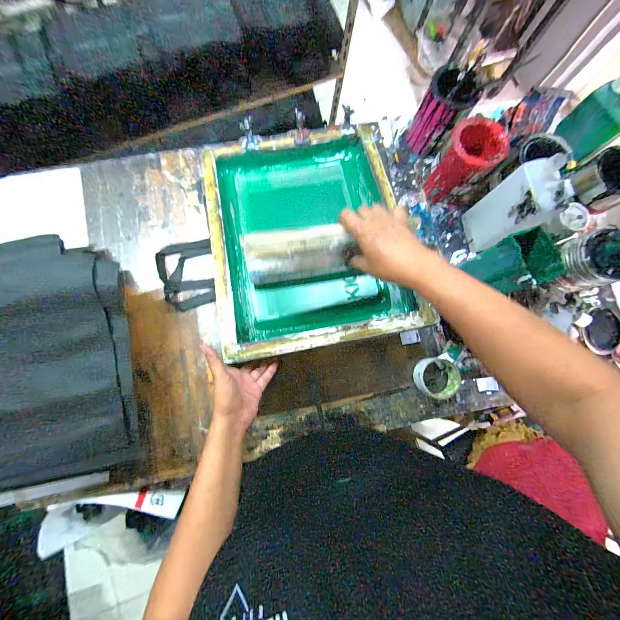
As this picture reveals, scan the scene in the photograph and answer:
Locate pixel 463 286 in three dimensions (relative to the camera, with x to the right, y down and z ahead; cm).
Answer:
(17.7, -2.7, 31.9)

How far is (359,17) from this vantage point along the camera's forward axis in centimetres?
173.1

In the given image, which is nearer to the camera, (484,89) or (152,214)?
(152,214)

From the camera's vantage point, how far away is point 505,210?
1.763 feet

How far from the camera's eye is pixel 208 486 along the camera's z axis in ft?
1.25

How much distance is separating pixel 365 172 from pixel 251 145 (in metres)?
0.28

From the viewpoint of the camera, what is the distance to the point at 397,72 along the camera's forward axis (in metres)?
1.79

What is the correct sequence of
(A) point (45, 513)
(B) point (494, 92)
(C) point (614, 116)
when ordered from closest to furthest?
(C) point (614, 116), (A) point (45, 513), (B) point (494, 92)

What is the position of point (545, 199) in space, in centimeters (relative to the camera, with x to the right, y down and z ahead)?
(39.6, -18.7, 46.5)

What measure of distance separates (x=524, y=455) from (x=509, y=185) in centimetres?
68.1

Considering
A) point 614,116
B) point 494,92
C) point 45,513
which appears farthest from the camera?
point 494,92

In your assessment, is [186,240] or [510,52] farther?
[510,52]

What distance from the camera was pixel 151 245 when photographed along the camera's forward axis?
0.65 m

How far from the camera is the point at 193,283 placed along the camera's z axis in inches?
25.64

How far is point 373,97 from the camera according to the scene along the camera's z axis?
1.77m

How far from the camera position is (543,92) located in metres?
0.53

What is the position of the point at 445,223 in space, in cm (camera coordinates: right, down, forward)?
(32.6, -20.7, 66.7)

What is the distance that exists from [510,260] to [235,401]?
0.53m

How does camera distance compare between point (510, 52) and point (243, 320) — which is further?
point (510, 52)

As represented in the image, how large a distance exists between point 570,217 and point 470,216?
0.596 ft

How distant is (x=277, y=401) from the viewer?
2.007 ft

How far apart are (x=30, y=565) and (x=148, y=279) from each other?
0.59m

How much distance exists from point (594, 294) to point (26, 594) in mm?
1328
